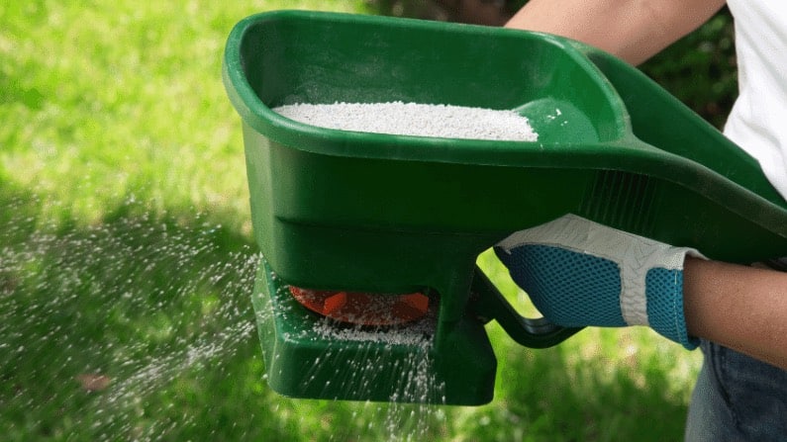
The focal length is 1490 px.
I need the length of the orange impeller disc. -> 10.3 centimeters
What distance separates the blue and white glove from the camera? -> 110.1 centimeters
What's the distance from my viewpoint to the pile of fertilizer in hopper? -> 113.2 centimeters
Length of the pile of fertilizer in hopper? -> 19.9 centimeters
